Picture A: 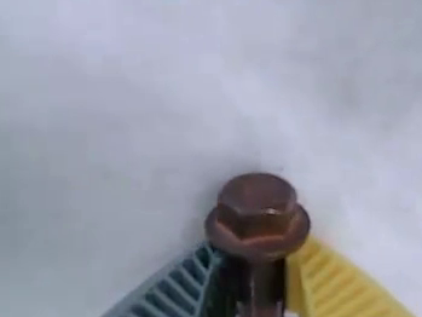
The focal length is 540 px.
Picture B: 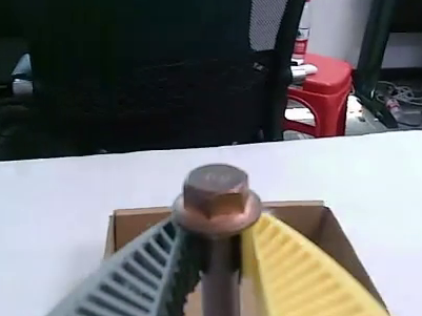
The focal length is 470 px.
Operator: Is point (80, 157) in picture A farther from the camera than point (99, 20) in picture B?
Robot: Nope
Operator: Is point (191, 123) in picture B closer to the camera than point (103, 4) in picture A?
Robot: Nope
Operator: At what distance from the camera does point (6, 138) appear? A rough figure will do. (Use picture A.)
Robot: 14 cm
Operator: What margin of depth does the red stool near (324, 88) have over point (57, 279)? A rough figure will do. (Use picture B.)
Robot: 95 cm
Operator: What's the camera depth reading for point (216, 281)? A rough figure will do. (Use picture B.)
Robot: 13 cm
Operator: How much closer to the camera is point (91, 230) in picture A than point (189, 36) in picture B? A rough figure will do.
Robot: 56 cm
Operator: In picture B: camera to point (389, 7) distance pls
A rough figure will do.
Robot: 191 cm
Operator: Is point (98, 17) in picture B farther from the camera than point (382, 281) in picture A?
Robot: Yep
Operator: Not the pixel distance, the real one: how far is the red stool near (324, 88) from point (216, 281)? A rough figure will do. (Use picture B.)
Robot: 123 cm
